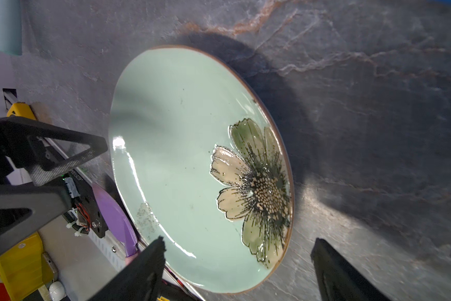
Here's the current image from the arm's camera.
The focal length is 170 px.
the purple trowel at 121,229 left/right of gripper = left
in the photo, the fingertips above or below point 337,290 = above
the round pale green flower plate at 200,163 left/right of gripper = left
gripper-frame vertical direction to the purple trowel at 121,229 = down
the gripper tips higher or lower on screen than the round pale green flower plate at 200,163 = lower
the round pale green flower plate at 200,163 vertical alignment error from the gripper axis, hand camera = 0.009 meters up
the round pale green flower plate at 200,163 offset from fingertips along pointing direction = 0.069 meters
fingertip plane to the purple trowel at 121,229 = 0.122 meters
